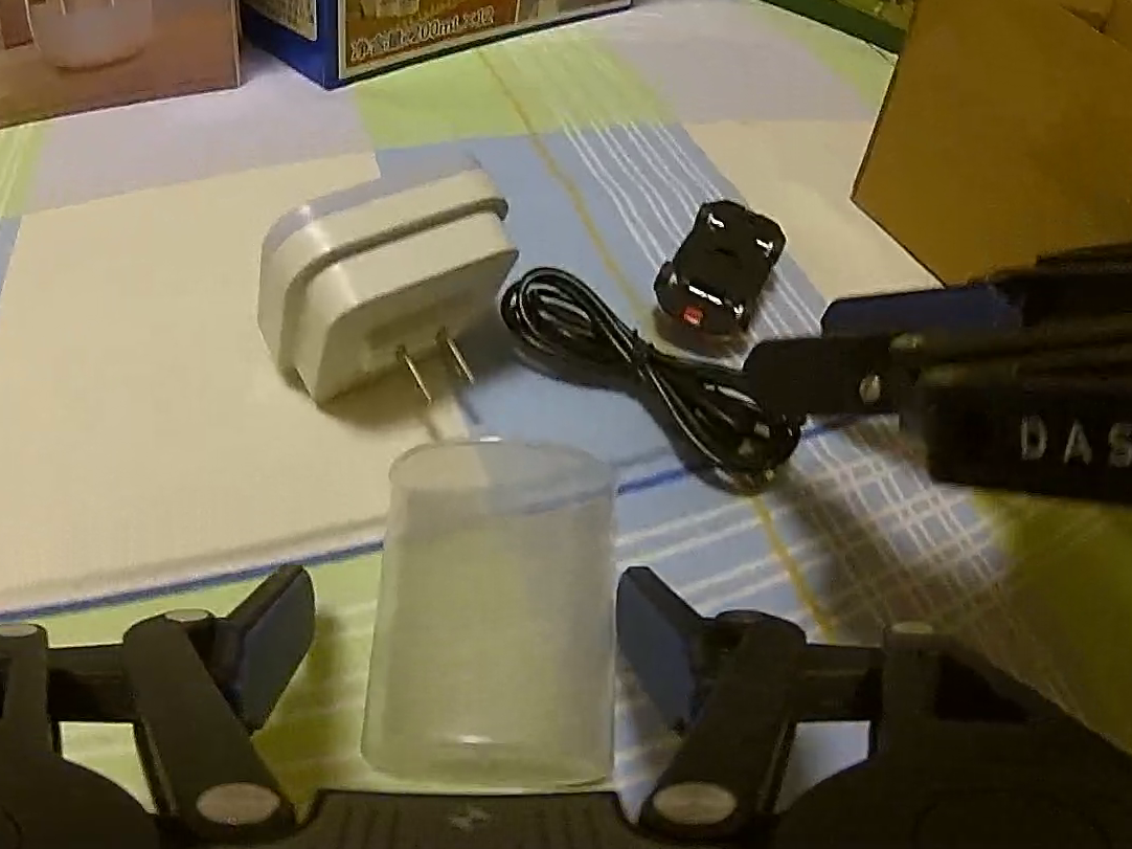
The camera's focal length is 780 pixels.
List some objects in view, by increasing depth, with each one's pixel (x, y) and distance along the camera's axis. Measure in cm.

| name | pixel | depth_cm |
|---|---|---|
| translucent plastic cup | [493, 661] | 13.5 |
| white power adapter | [356, 284] | 17.4 |
| coiled black cable | [708, 411] | 20.7 |
| black toy car | [712, 285] | 23.5 |

